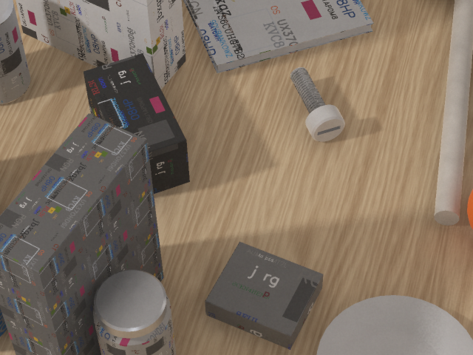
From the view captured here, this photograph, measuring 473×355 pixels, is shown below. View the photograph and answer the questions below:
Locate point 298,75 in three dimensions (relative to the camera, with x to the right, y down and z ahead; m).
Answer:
(0.067, -0.111, 1.284)

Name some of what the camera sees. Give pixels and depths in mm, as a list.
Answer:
- bolt [320, 114]: 1235 mm

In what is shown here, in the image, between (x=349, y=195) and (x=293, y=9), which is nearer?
(x=349, y=195)

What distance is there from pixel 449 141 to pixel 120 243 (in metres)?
0.388

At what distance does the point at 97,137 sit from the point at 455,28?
1.677 feet

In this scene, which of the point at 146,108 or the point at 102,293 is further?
the point at 146,108

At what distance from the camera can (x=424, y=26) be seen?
1.361 metres

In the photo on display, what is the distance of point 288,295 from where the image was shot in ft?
3.657

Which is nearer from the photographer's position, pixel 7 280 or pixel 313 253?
pixel 7 280

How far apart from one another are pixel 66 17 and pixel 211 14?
0.171 m

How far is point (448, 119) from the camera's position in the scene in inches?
49.04

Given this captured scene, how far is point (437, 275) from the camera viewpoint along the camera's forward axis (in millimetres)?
1156

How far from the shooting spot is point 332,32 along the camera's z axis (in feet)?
4.392

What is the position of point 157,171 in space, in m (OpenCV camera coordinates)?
(-0.080, -0.006, 1.194)

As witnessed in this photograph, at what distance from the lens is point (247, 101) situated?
129.6 centimetres

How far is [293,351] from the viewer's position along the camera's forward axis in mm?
1108

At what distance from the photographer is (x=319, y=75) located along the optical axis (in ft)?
4.325

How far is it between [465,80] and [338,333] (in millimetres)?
338
